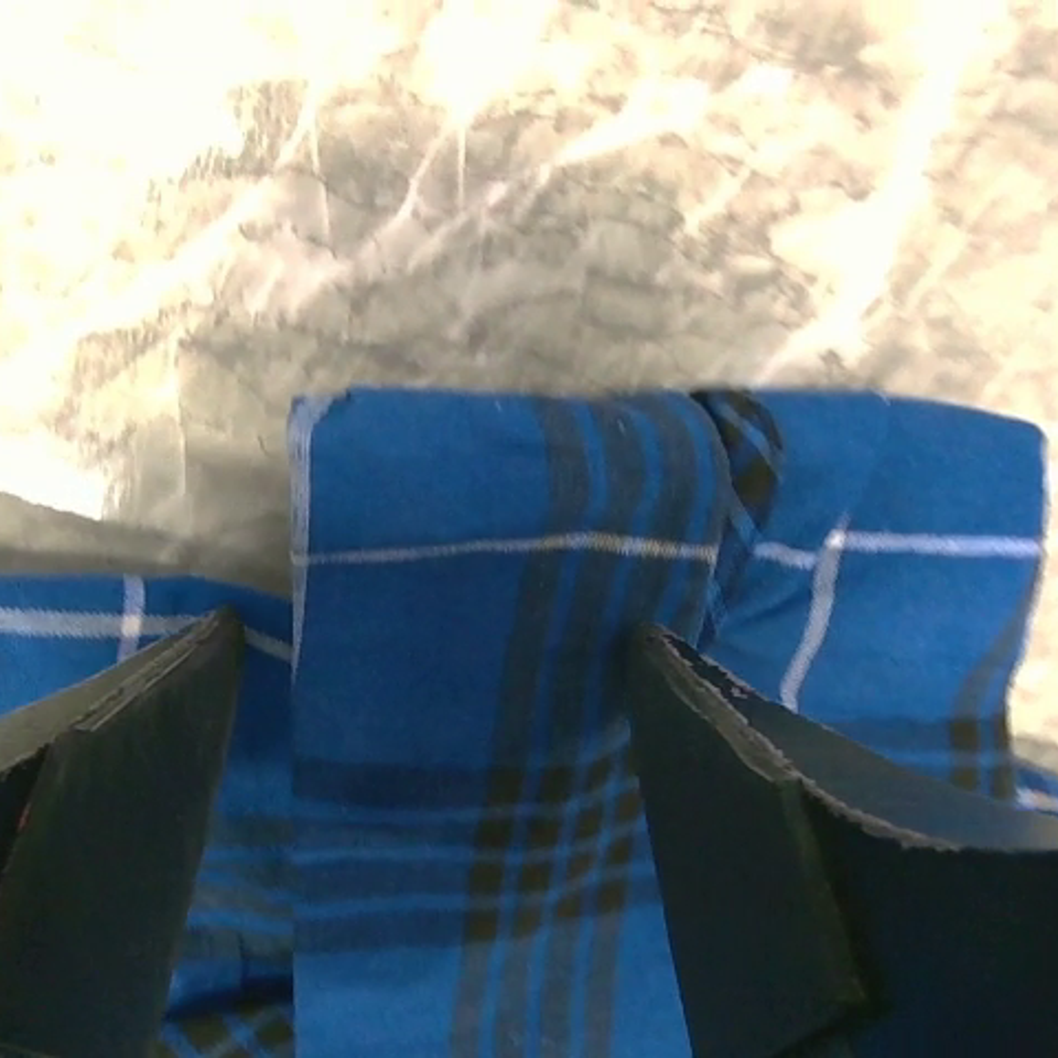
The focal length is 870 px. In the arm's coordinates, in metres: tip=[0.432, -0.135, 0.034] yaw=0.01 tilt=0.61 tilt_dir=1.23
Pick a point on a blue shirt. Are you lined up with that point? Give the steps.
Blue shirt: at (492, 662)
Where the gripper would land, going straight down: (432, 637)
Offset right in the picture ~ 0.008 m
Offset up in the picture ~ -0.002 m
Picture right, in the arm's axes = (cos(yaw), sin(yaw)) = (cos(0.01), sin(0.01)) = (1.000, 0.010)
Picture up, in the arm's axes = (-sin(yaw), cos(yaw)) = (-0.010, 1.000)
Move = offset right * picture right + offset up * picture up = 0.008 * (1.000, 0.010) + (-0.002) * (-0.010, 1.000) = (0.008, -0.002) m
Target = tip + move = (0.432, -0.135) + (0.008, -0.002) = (0.440, -0.137) m
Distance to move = sqrt(0.008**2 + (-0.002)**2) = 0.008 m
Lined up (within 0.02 m)? 0.008 < 0.02, so yes
